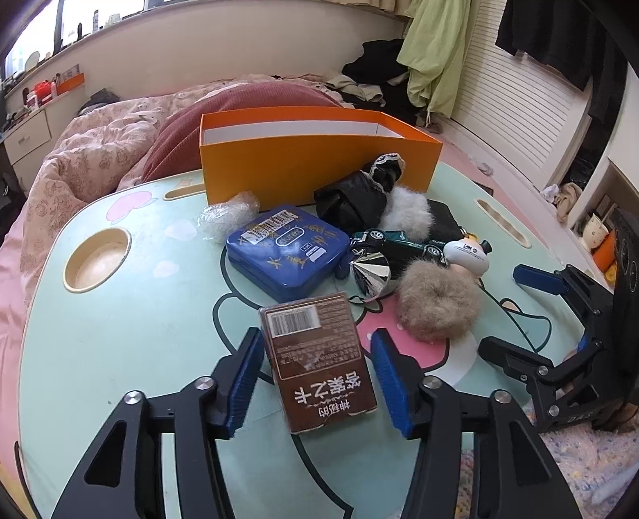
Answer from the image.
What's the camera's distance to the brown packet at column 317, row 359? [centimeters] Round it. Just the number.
10
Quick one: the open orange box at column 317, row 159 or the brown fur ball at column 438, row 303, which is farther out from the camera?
open orange box
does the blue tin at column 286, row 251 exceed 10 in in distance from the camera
no
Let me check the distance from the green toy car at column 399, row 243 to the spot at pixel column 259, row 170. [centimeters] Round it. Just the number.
11
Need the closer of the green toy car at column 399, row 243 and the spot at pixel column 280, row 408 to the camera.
spot at pixel column 280, row 408
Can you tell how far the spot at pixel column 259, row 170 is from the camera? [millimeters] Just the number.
177
